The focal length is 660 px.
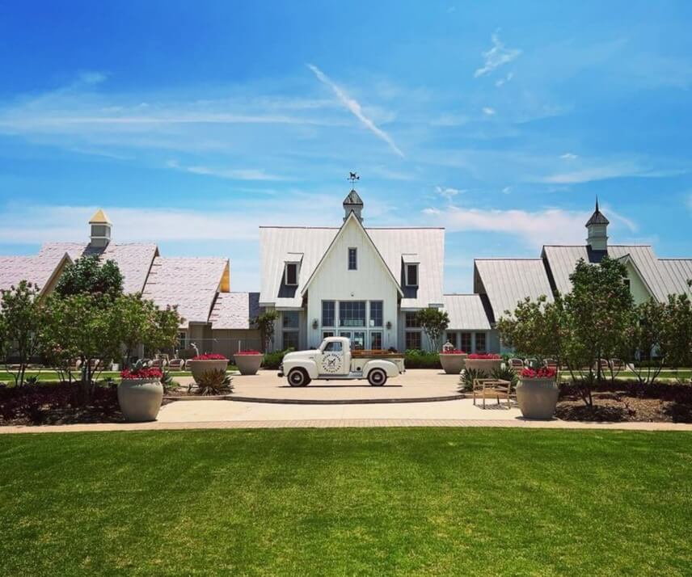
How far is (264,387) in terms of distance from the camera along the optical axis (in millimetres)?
24406

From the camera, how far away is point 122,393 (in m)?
15.7

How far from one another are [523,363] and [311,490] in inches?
953

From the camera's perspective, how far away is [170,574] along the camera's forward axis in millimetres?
6344

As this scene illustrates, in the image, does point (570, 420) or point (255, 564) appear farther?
point (570, 420)

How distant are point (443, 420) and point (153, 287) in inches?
1416

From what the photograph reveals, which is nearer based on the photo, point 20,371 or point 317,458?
point 317,458

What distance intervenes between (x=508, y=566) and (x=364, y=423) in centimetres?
841

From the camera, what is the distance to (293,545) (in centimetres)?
702

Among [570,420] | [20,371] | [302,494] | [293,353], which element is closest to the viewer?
[302,494]

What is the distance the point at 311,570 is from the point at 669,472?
6493mm

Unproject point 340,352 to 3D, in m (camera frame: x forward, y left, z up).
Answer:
(24.64, 0.20, -2.41)

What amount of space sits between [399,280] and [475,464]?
34603mm

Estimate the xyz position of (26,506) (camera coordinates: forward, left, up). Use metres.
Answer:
(8.57, 4.17, -2.84)

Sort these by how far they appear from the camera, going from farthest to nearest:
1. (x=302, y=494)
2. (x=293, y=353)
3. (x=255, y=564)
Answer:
(x=293, y=353) → (x=302, y=494) → (x=255, y=564)

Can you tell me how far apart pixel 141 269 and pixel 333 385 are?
27.8 metres

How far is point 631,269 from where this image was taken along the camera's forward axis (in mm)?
46812

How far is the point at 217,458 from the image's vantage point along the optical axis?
11078 millimetres

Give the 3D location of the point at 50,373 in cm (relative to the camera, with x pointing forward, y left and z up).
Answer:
(3403, 1532, -442)

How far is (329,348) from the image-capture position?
24.8 m

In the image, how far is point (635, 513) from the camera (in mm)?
8102

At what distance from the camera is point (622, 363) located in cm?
2442

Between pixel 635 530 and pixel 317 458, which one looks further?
pixel 317 458
